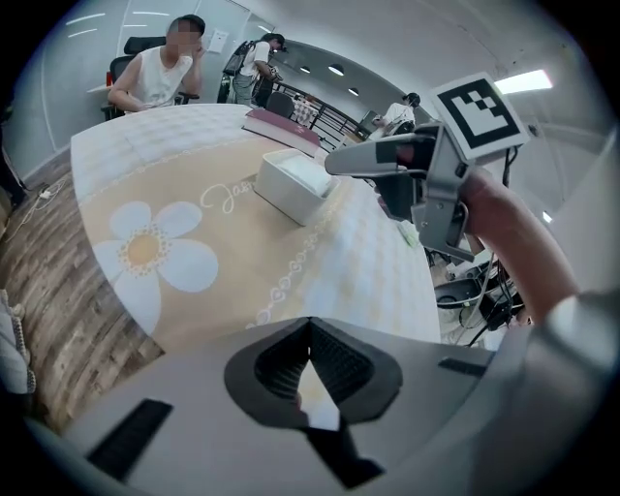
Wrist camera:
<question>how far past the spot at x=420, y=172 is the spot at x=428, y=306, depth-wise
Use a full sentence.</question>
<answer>Relative to the spot at x=420, y=172, the spot at x=428, y=306 is further back by 25.2 cm.</answer>
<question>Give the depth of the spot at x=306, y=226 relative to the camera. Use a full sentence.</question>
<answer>From the look of it, the spot at x=306, y=226 is 26.8 cm from the camera.</answer>
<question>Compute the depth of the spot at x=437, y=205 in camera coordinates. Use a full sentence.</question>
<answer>Relative to the camera, the spot at x=437, y=205 sits at a depth of 10.4 cm.</answer>
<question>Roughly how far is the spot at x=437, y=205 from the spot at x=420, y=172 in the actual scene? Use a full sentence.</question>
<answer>Measured point to point, the spot at x=437, y=205 and the spot at x=420, y=172 are 3.3 cm apart.</answer>
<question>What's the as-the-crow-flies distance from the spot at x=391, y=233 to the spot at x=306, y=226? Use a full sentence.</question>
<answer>Between the spot at x=391, y=233 and the spot at x=306, y=226, the distance is 35.0 cm.</answer>
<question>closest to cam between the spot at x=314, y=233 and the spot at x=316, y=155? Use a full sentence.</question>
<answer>Of the spot at x=314, y=233 and the spot at x=316, y=155, the lower depth value goes to the spot at x=314, y=233.</answer>
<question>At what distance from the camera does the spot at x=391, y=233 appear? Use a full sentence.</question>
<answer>Seen from the camera, the spot at x=391, y=233 lies at a depth of 46.6 cm.</answer>
